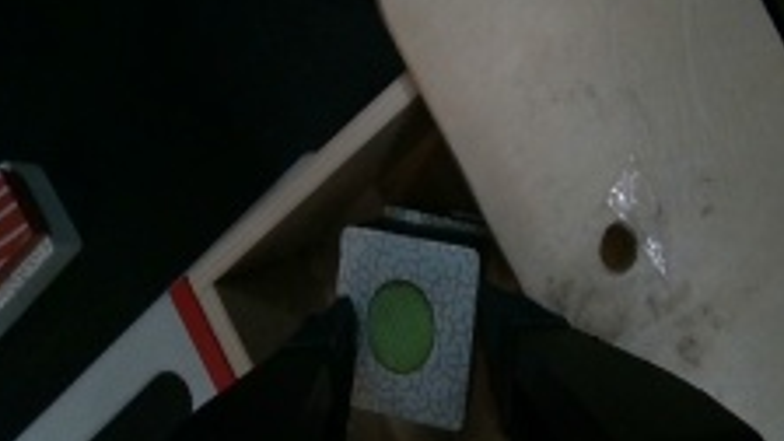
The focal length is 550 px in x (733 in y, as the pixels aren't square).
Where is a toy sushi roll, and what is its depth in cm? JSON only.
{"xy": [407, 323], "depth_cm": 13.3}
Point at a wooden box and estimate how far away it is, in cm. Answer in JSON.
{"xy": [614, 47], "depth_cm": 13.8}
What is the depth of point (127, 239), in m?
0.255
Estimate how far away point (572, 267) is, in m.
0.140
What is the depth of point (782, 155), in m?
0.136
